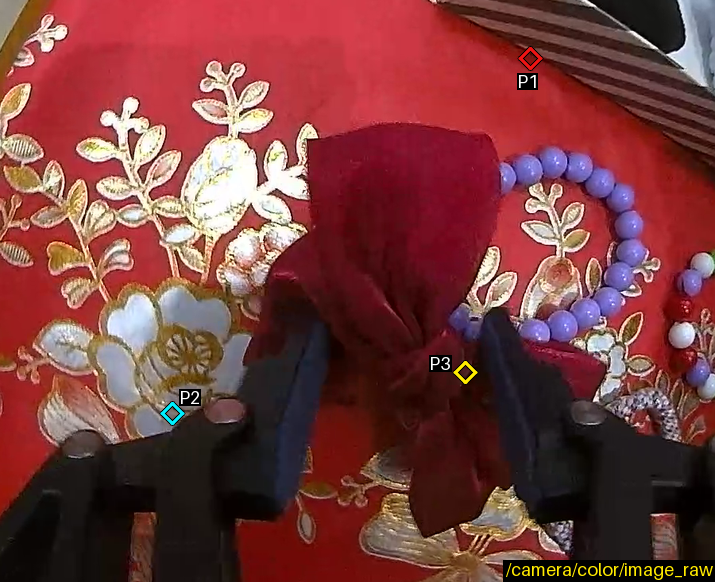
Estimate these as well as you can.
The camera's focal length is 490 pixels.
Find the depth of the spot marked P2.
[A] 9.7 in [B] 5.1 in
B
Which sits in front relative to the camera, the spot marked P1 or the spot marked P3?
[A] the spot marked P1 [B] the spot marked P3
B
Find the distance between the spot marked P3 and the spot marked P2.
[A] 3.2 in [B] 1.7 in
A
